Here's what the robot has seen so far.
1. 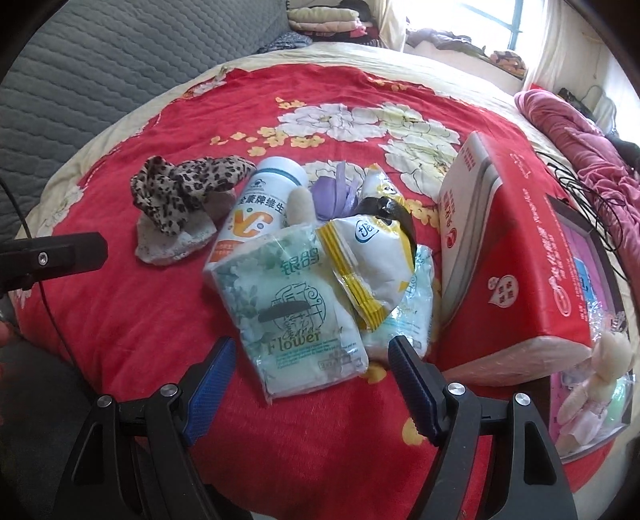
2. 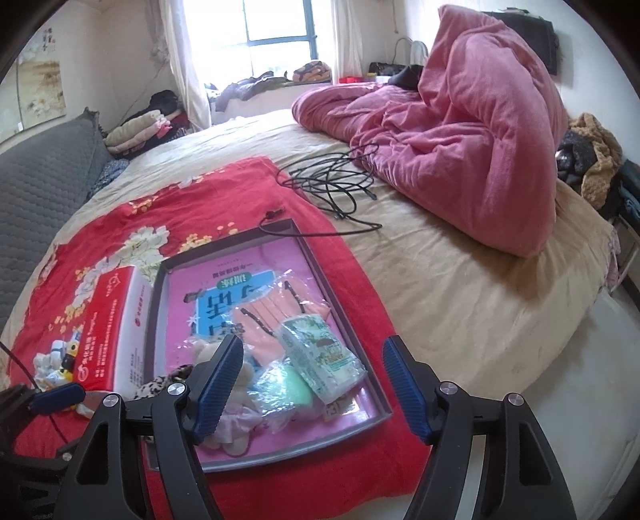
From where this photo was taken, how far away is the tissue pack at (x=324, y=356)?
About 188 mm.
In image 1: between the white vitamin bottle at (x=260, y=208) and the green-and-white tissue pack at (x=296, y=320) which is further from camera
The white vitamin bottle is farther.
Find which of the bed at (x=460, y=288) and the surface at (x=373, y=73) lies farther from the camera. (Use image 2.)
The farther one is the surface at (x=373, y=73).
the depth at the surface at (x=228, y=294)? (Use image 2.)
Somewhere near 314 mm.
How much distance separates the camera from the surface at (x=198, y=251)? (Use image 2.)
Close to 352 mm.
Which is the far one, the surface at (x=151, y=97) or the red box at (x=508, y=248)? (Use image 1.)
The surface at (x=151, y=97) is further away.
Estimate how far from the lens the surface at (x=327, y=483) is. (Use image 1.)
It's 95 mm away.
